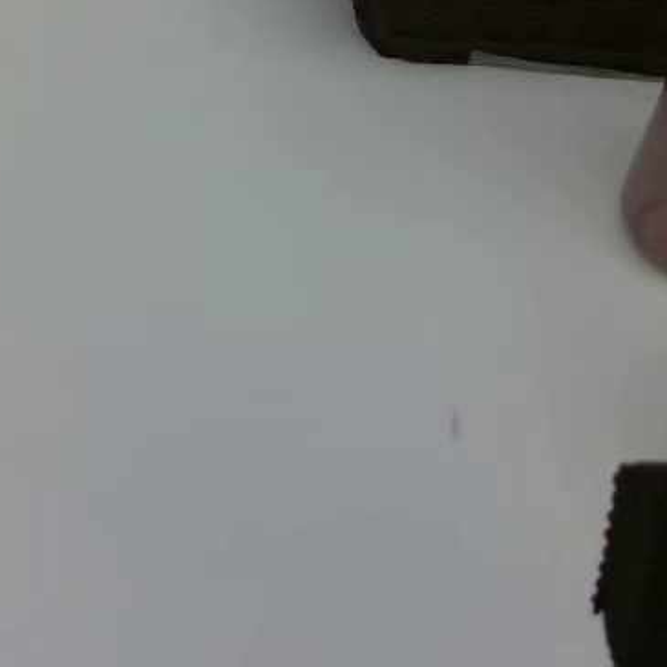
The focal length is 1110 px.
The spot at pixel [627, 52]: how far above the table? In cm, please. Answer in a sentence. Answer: Relative to the table, the height of the spot at pixel [627, 52] is 2 cm.
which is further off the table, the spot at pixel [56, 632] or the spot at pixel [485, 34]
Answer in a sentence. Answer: The one that's higher is the spot at pixel [485, 34].
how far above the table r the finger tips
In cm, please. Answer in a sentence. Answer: The tool tip's height over the table is 25 cm.
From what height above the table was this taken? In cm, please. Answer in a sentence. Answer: The camera is 37 cm above the table.
